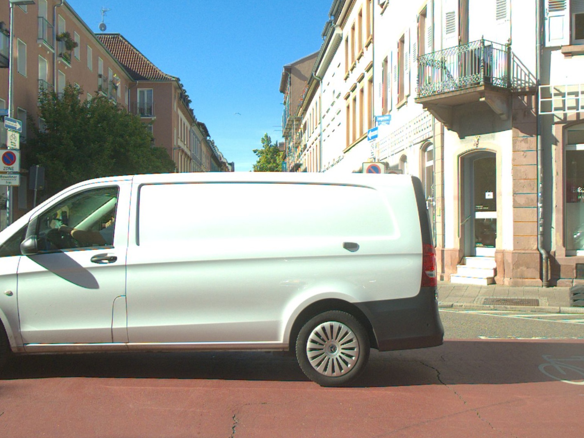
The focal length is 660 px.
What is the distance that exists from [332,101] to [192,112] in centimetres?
3417

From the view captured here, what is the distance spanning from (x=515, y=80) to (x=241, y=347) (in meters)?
11.2

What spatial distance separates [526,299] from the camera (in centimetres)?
1285

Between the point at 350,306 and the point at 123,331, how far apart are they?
6.90ft

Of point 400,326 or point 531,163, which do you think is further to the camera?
point 531,163

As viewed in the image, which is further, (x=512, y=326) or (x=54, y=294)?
(x=512, y=326)

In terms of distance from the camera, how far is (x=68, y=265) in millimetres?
6142

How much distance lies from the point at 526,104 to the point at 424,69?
252 centimetres

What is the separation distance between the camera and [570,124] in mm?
14631

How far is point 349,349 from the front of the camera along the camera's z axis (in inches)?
231

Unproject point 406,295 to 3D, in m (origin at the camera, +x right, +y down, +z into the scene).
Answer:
(1.01, 0.64, 5.85)

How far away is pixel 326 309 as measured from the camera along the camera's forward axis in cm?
590

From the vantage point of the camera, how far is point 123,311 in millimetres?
6069

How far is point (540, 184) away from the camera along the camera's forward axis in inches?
581

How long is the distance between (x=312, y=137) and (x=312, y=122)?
4.09ft

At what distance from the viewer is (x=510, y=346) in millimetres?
7760

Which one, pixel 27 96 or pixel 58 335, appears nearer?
pixel 58 335

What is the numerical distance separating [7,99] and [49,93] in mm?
3005

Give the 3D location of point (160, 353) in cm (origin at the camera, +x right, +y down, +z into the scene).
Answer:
(-123, 120, 619)

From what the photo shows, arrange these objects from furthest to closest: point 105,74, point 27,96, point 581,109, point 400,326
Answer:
1. point 105,74
2. point 27,96
3. point 581,109
4. point 400,326

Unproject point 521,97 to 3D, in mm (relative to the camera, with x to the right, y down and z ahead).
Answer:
(5156, -2598, 14845)

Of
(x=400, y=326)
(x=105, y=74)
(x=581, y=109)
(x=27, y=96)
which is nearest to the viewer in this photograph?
(x=400, y=326)

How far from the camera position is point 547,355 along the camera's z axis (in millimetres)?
7133
